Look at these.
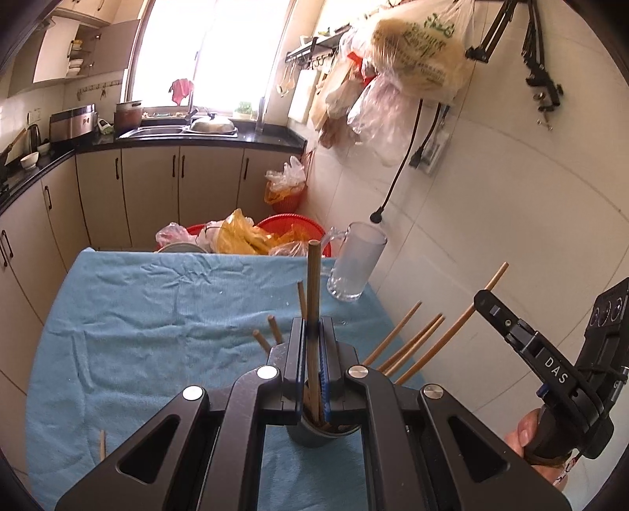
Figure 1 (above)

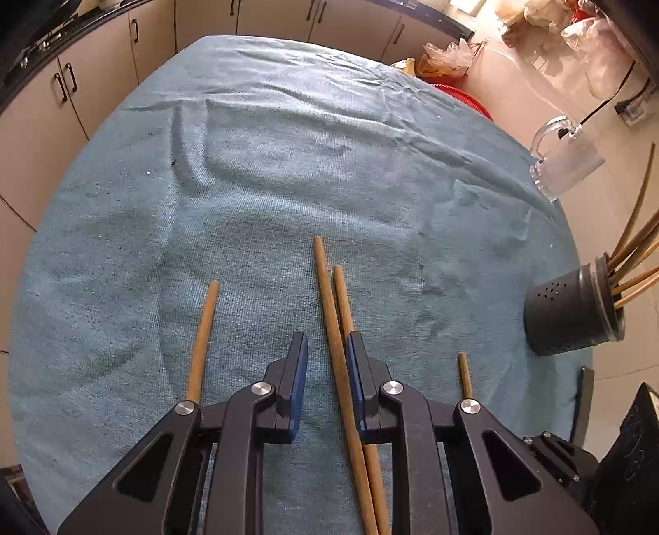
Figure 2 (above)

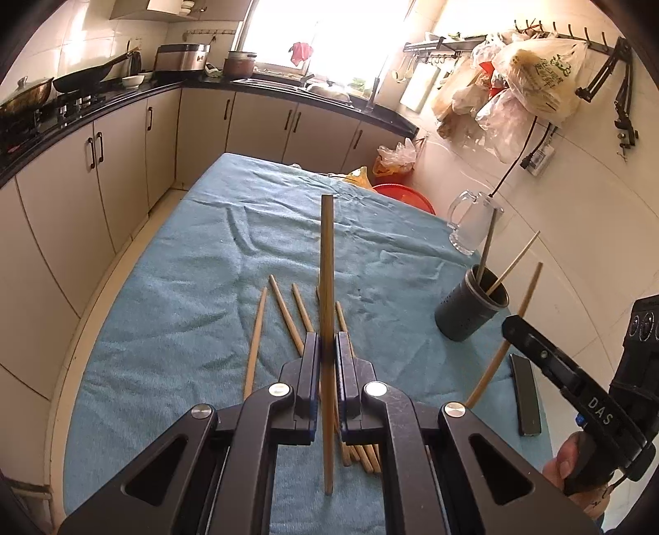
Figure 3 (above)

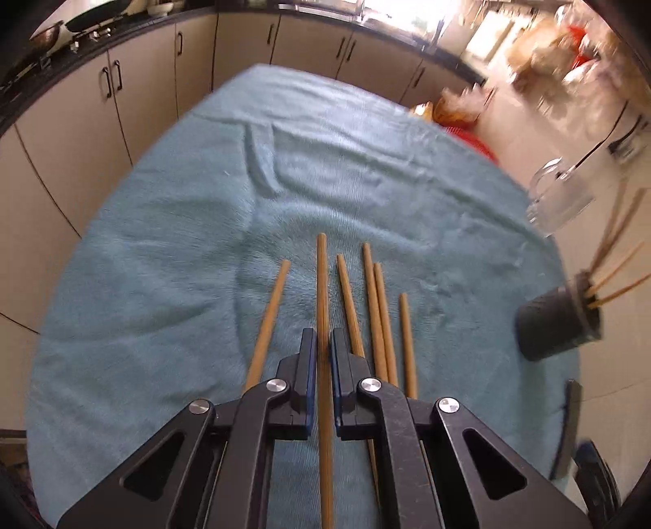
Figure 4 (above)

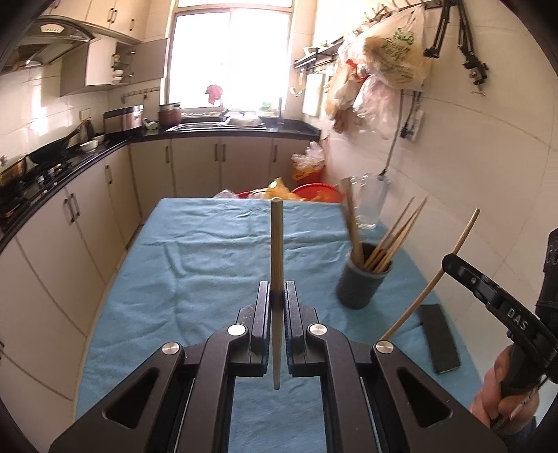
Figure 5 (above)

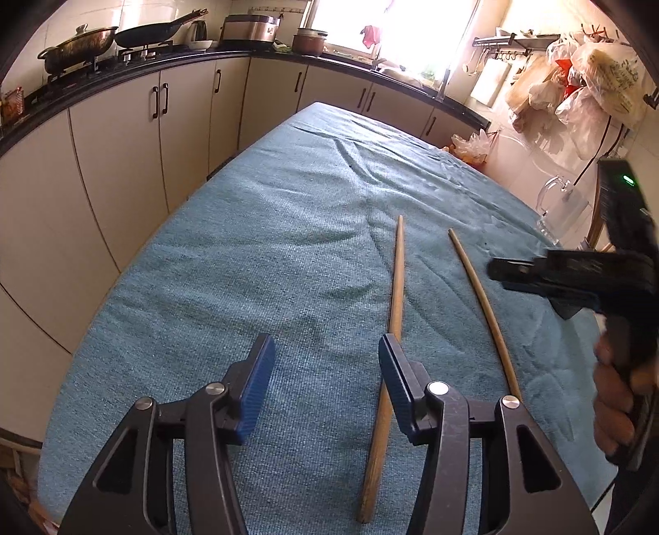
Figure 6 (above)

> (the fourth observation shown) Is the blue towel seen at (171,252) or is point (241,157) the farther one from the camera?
Point (241,157)
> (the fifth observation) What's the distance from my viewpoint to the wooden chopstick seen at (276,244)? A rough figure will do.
0.11 meters
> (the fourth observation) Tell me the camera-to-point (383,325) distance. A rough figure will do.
0.17 meters
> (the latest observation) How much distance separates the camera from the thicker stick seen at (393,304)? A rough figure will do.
0.17 meters
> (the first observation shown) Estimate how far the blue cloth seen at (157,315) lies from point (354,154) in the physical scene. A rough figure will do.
0.80 meters
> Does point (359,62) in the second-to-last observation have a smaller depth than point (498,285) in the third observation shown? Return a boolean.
False
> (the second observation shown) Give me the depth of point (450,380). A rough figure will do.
0.15 meters
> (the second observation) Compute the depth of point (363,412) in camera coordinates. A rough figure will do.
0.07 meters
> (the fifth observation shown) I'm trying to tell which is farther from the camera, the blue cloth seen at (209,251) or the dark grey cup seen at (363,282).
The blue cloth
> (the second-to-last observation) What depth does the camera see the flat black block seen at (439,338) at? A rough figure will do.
0.29 meters
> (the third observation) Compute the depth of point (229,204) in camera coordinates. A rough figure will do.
0.39 meters
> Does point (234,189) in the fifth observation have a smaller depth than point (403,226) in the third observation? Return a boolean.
False
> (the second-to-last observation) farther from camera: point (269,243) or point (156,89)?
Point (156,89)
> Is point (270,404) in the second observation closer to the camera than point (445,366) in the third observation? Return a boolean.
True
